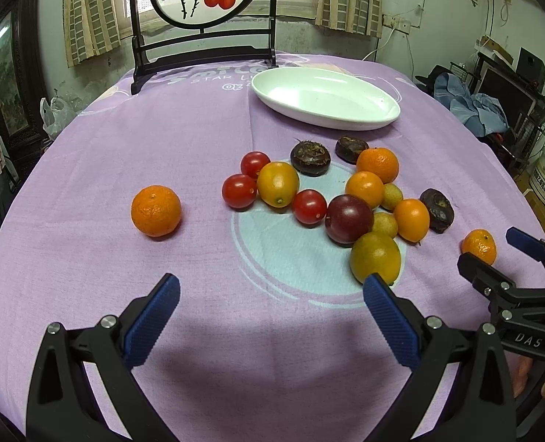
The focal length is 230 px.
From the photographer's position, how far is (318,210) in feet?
0.575

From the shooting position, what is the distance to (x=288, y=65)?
478mm

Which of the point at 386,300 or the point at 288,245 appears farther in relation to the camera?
the point at 288,245

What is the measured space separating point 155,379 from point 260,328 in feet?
0.268

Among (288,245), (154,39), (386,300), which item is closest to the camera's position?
(386,300)

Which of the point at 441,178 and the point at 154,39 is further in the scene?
the point at 154,39

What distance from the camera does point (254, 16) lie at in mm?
742

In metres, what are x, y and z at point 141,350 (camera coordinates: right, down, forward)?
(-0.048, 0.049, 0.063)

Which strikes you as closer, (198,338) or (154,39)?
(198,338)

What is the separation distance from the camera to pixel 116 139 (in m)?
0.261

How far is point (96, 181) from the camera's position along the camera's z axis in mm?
210

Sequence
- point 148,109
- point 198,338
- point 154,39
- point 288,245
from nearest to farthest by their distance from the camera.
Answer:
point 198,338
point 288,245
point 148,109
point 154,39

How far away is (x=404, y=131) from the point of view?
30.2 centimetres

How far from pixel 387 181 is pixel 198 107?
294mm

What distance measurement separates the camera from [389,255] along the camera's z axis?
0.137 meters

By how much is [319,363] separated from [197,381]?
7.7 cm

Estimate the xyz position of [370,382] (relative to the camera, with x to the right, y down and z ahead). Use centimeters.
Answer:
(6.4, 10.7, 11.0)

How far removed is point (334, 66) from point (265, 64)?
174 mm

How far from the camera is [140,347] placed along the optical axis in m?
0.063

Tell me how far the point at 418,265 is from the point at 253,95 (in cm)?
34.2

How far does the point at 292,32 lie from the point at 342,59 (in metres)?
0.549

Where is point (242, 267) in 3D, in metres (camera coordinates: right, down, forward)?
(-0.022, 0.034, 0.163)

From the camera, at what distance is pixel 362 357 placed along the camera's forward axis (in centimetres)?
12.2
